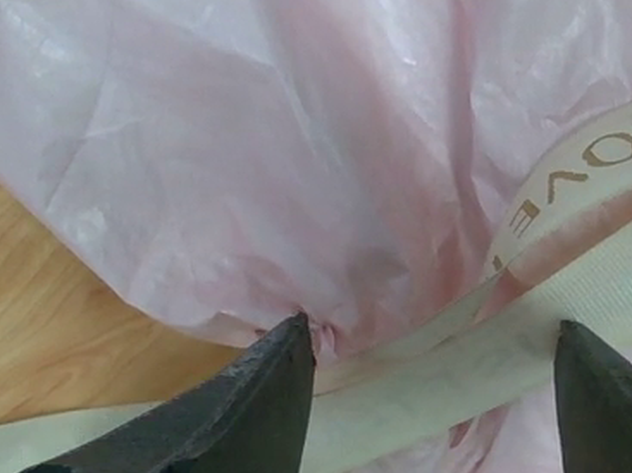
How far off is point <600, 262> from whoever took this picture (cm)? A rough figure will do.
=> It's 14 cm away.
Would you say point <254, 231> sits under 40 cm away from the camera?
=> Yes.
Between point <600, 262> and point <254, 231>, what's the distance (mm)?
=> My estimate is 73 mm.
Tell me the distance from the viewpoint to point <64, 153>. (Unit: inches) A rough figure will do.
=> Somewhere near 7 in.
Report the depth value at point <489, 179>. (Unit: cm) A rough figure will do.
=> That's 15 cm.
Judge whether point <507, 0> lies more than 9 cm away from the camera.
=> Yes.
